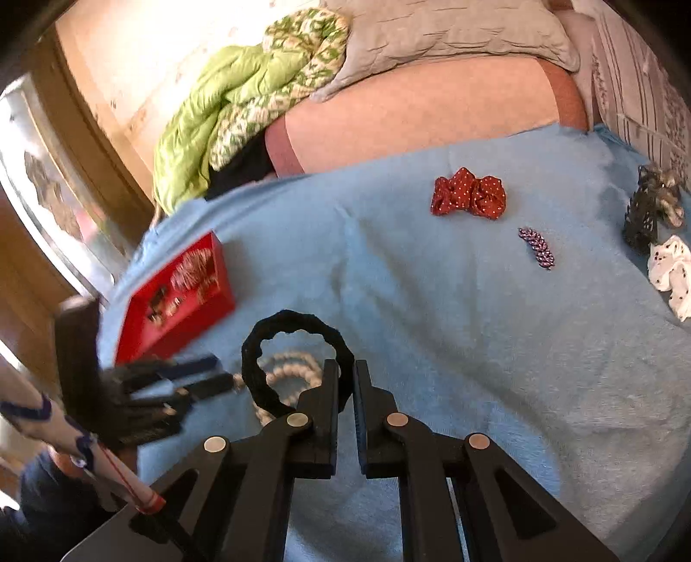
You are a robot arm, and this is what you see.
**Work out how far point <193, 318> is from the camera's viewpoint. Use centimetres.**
29.4 centimetres

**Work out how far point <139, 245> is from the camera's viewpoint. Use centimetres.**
101.4 centimetres

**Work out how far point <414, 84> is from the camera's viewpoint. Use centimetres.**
40.2 centimetres

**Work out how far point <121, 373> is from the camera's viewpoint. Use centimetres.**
18.1 centimetres

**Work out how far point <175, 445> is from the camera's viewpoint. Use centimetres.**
20.2 centimetres

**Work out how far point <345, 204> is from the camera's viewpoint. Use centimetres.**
38.8 centimetres

